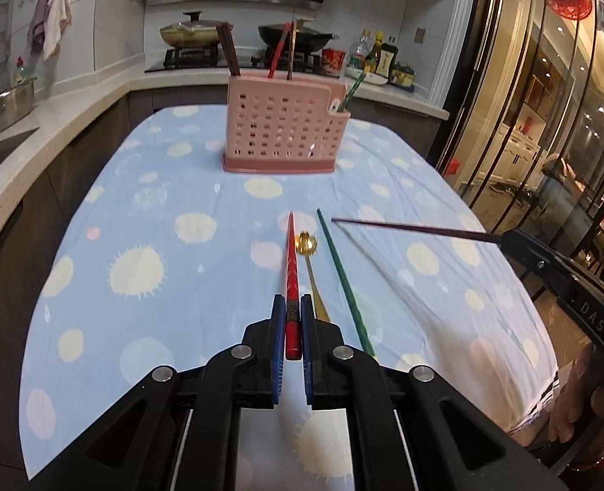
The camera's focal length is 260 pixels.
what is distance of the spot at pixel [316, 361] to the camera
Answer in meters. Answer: 0.073m from the camera.
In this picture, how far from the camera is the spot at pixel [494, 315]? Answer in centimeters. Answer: The depth is 27.0cm.
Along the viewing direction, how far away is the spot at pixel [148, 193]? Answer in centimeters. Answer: Maybe 30.2cm.
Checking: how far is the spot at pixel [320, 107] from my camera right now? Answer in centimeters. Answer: 33.0cm from the camera.
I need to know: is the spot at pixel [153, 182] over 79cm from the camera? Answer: No.
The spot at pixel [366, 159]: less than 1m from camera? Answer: Yes.
